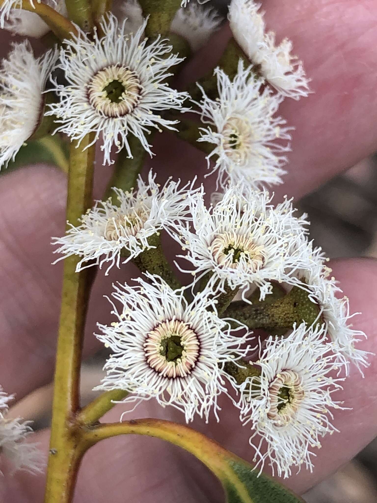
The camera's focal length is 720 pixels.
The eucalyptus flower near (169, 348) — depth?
7.3 cm.
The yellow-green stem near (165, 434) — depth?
7.4 cm.
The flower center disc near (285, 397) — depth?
7.6 cm.
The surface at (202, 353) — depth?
7.3 cm.
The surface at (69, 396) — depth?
8.0 cm.
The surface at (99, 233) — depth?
7.8 cm.
